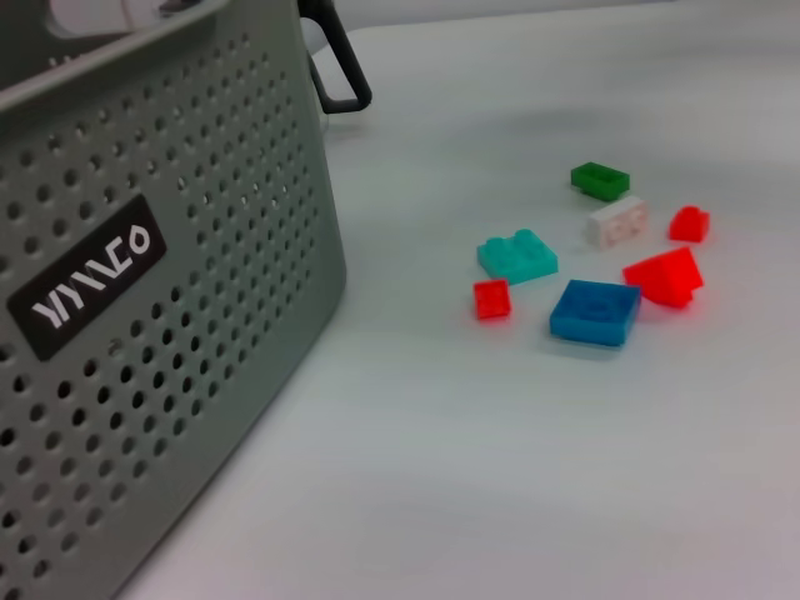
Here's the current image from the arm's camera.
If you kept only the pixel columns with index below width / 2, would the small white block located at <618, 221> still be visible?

no

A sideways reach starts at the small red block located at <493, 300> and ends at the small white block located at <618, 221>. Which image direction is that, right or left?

right

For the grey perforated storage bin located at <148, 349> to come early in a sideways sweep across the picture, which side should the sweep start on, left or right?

left

